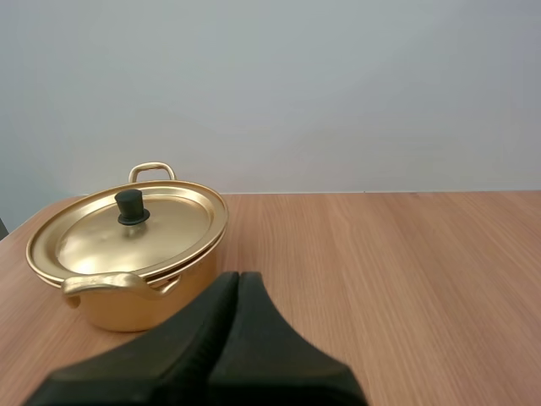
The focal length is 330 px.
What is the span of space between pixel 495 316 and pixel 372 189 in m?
0.250

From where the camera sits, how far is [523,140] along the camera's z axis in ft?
1.514

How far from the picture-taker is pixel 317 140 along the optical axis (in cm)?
46.5

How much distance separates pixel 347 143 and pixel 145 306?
0.334 m

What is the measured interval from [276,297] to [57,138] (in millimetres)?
399

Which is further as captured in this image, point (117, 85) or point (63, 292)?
point (117, 85)

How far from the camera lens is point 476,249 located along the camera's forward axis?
371 mm

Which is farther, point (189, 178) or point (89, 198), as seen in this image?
point (189, 178)

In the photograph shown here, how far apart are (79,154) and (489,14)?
0.570 meters

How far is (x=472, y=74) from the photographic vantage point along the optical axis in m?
0.415

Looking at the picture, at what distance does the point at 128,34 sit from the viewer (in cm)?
39.9

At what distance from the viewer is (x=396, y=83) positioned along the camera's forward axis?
42.2 cm

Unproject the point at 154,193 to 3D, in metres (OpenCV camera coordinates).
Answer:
(-0.135, -0.010, 0.361)

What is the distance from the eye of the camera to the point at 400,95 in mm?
430

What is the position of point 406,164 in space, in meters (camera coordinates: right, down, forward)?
(0.190, -0.055, 0.481)

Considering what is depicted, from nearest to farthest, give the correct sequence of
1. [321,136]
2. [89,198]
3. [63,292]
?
[63,292] < [89,198] < [321,136]

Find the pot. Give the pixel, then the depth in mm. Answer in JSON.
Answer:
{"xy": [128, 309], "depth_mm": 258}

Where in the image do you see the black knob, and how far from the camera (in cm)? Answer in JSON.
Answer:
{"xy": [131, 207], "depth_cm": 28.4}

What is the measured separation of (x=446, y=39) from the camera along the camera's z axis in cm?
39.4
